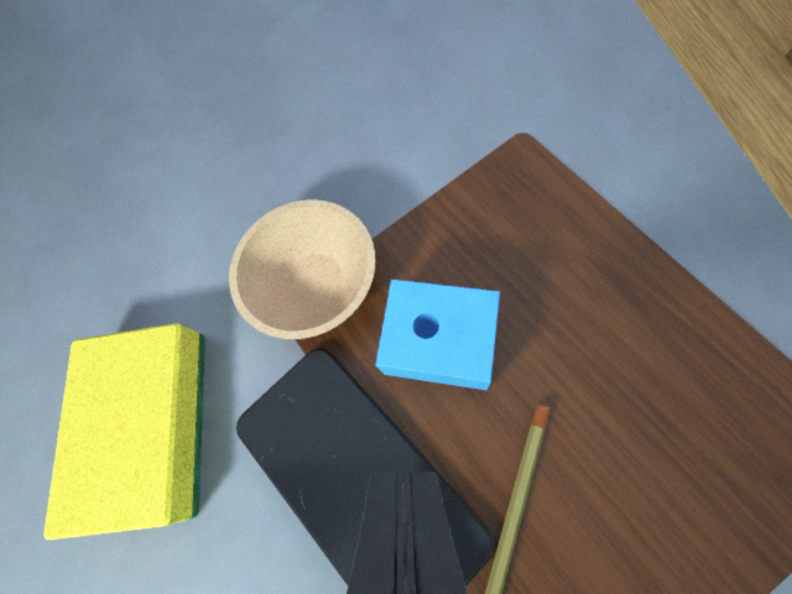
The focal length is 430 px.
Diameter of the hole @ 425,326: 0.014 metres
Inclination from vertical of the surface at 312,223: 37°
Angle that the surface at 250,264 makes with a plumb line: 33°
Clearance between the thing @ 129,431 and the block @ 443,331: 0.116 metres
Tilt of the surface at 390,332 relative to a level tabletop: 0°
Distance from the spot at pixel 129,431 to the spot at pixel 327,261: 0.150 metres
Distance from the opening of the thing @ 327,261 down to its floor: 0.026 metres
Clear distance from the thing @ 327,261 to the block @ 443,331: 0.011 metres
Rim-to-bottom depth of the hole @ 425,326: 0.016 metres
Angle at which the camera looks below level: 69°
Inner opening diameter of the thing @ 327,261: 0.081 metres
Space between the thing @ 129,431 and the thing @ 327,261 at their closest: 0.036 metres
